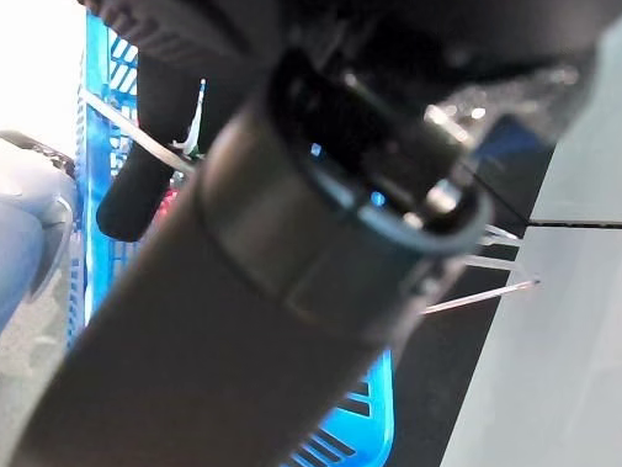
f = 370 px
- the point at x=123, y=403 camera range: 4.9 cm.
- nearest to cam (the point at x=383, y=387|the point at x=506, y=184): The point at x=383, y=387.
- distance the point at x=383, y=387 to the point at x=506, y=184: 40.7 cm.
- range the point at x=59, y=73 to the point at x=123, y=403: 50.3 cm.
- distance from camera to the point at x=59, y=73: 42.0 cm.
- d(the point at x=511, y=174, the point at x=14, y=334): 69.6 cm.
